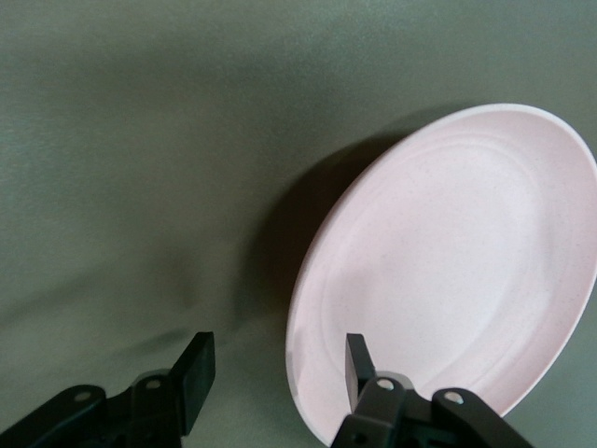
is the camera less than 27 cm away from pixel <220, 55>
Yes
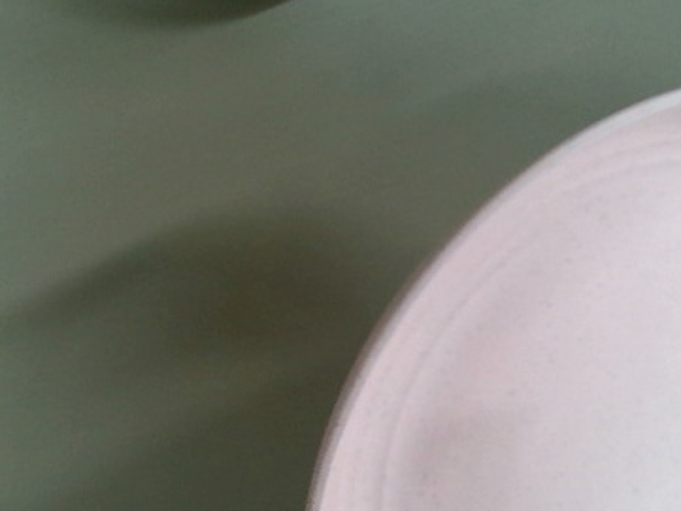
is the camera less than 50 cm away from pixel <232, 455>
Yes
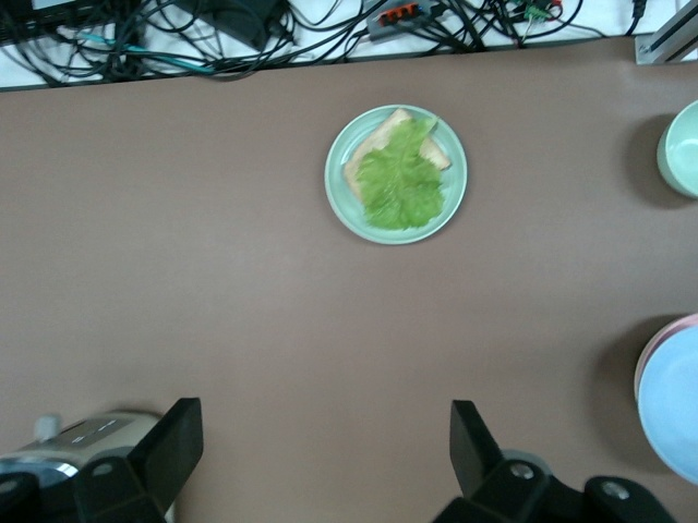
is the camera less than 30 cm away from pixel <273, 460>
No
